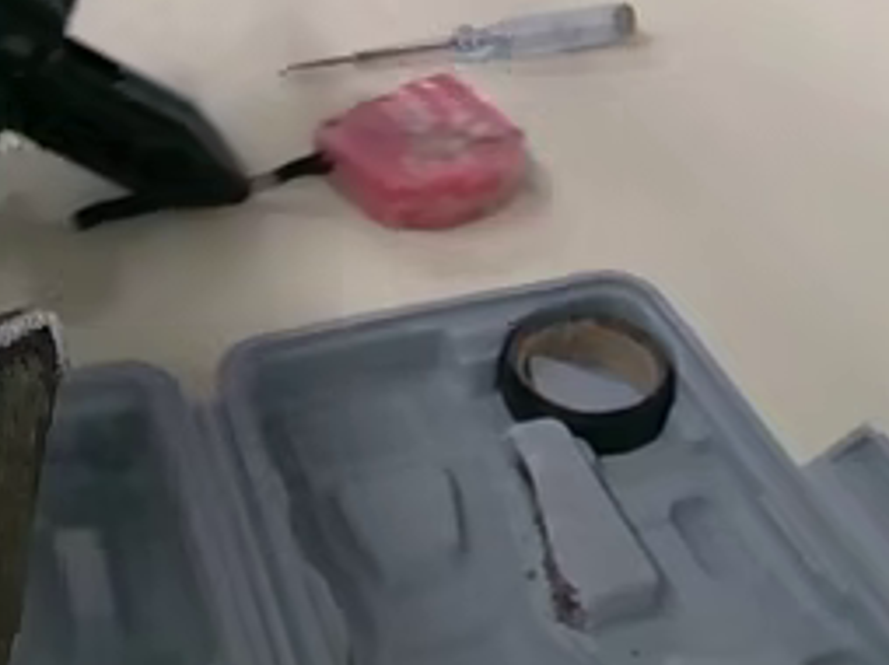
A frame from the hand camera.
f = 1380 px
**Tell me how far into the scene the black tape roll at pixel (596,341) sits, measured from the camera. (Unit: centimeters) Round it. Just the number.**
35

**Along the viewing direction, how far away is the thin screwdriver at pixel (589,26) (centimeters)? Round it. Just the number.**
49

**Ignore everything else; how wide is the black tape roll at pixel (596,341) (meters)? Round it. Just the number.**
0.04

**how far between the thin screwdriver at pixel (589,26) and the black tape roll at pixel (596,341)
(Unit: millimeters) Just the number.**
181

